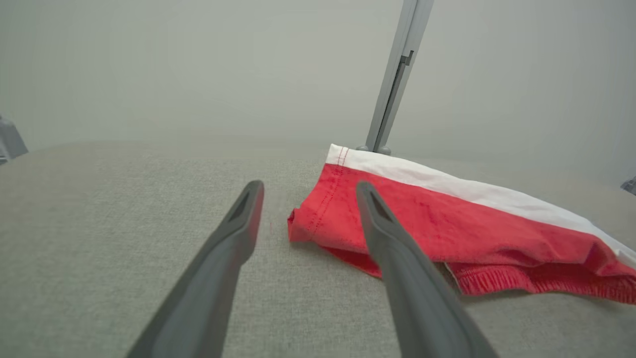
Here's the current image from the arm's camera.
1. Tell me the depth offset from the surface at (413,178) to the surface at (144,50). (Unit: cm)
The surface at (144,50) is 30.4 centimeters farther back.
2. Depth check: is the surface at (304,209) in front of the surface at (318,63) from the camera's point of view? Yes or no?
Yes.
3. From this vantage point, how far off is the surface at (580,46) in cm?
Depth: 58.8 centimeters.
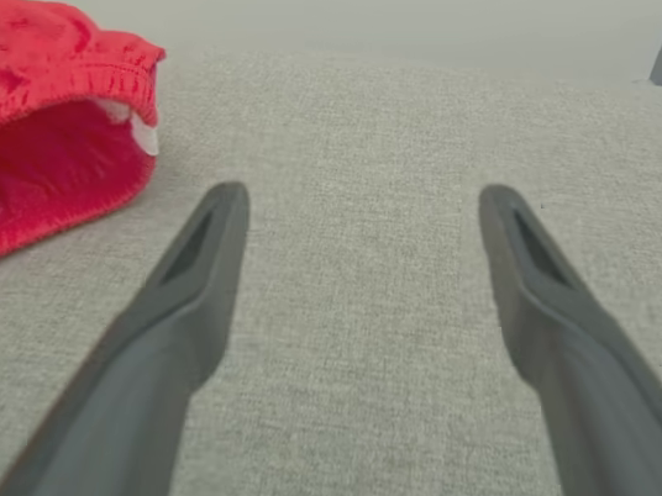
4. Tell me the depth offset from the surface at (616,465) to the surface at (532,110). (Unit: cm)
The surface at (532,110) is 28.3 centimeters farther back.
5. Depth check: is the surface at (164,367) in front of the surface at (424,450) from the camera's point of view? Yes or no?
Yes.
6. From this vantage point, how far off is the surface at (171,321) in cm?
Depth: 7.9 centimeters.
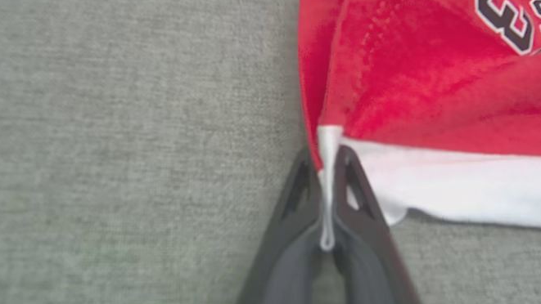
7. From this vantage point, how far off is the surface at (518,26) in cm?
Depth: 11.8 centimeters.
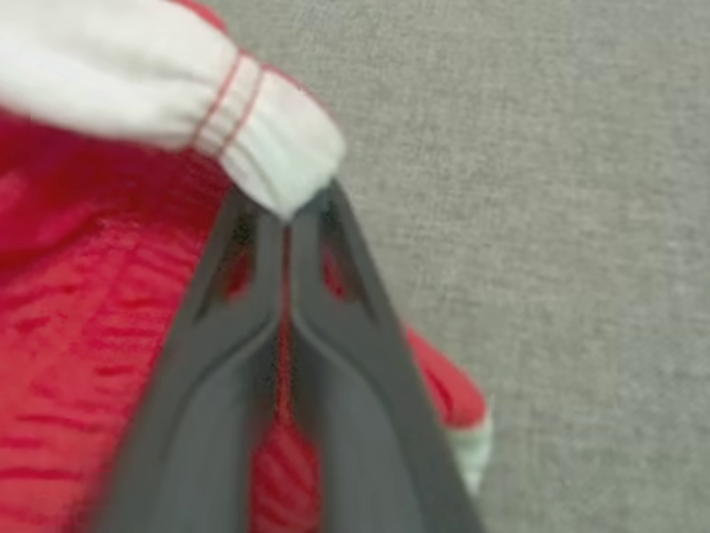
8. From this vantage point, how far off is the surface at (601,380) in cm?
Depth: 12.3 centimeters.
